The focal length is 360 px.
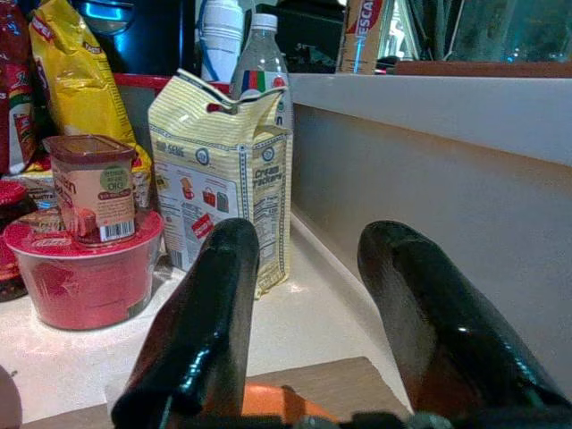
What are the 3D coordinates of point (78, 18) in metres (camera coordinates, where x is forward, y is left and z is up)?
(0.350, 0.201, 0.185)

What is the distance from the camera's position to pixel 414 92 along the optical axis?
0.25 m

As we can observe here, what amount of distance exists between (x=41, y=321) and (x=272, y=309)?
212 millimetres

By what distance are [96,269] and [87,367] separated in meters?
0.07

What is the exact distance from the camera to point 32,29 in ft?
1.12

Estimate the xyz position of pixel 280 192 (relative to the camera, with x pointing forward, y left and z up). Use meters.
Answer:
(0.370, 0.006, 0.017)

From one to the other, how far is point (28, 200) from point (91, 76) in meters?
0.14

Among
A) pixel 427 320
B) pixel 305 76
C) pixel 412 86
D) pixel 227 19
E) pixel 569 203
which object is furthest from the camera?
pixel 227 19

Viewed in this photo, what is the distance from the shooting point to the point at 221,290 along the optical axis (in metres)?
0.07

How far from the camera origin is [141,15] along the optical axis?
0.46 meters

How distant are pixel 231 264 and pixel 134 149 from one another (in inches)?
9.87

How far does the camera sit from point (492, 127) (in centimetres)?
19.3

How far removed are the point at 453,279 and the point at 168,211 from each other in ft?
1.19

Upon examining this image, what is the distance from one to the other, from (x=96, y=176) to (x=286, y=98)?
211mm

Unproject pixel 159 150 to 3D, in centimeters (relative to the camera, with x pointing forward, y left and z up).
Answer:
(36.4, 12.7, 5.9)

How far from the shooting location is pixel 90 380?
0.27m

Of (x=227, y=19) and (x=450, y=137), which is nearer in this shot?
(x=450, y=137)

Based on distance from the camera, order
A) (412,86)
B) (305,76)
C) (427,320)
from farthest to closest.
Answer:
(305,76)
(412,86)
(427,320)

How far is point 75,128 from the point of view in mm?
366

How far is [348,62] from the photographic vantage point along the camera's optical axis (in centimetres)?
44.6

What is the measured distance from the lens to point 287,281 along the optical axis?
0.43m

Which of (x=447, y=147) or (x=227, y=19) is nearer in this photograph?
(x=447, y=147)
